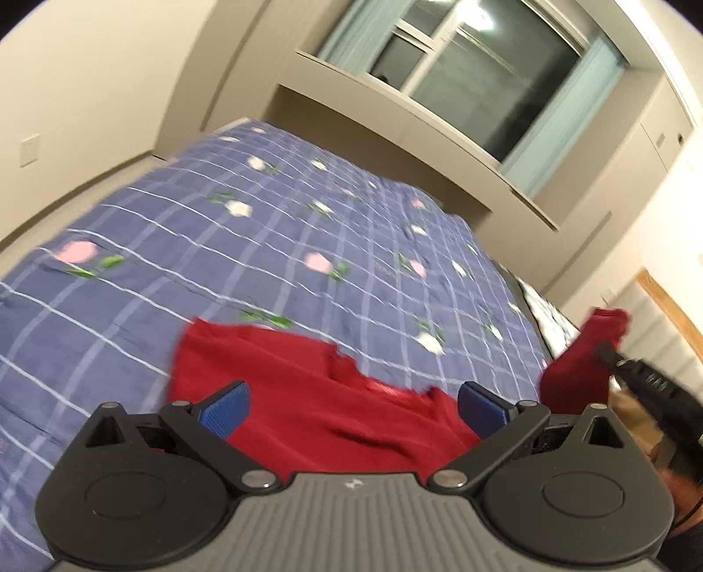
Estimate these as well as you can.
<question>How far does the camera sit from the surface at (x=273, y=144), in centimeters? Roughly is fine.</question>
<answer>Close to 87 cm.</answer>
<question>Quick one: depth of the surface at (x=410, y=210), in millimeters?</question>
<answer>Its depth is about 1048 mm.</answer>
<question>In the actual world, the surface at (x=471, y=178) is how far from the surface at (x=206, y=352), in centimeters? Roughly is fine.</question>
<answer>They're about 173 cm apart.</answer>
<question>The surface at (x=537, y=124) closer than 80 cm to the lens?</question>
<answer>no</answer>
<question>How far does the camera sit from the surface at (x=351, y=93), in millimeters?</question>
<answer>Looks like 1371 mm.</answer>
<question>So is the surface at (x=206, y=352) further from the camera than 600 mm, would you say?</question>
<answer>no</answer>
